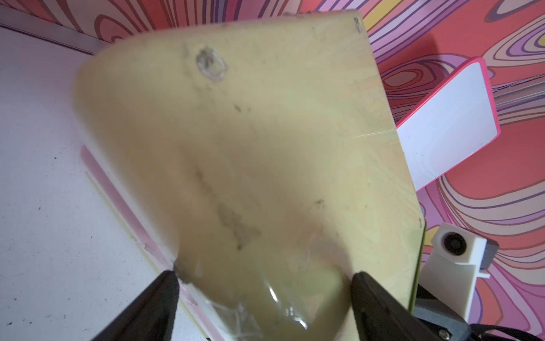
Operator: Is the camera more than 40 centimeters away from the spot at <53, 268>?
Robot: No.
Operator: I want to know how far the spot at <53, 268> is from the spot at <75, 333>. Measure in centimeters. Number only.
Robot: 6.0
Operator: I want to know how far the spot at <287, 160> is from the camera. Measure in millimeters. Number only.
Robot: 76
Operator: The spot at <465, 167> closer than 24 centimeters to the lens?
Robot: No.
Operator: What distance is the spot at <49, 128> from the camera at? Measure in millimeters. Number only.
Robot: 194
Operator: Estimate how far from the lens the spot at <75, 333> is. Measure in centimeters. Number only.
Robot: 18.3
